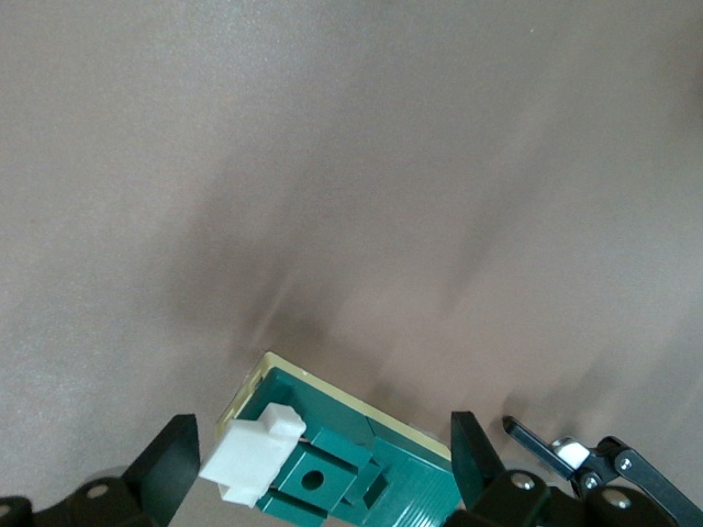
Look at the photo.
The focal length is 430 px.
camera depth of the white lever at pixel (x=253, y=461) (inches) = 6
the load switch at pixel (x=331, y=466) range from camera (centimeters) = 16
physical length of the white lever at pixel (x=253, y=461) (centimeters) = 4
